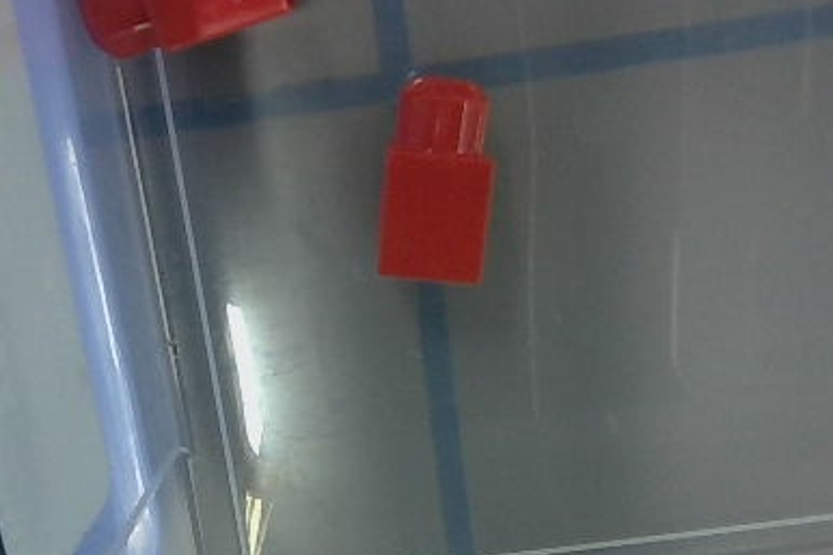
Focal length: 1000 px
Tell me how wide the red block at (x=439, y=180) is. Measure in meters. Something like 0.031 meters.
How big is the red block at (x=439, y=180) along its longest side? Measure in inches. Estimated 2.3 inches.
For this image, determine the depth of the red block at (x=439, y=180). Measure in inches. About 11.3 inches.
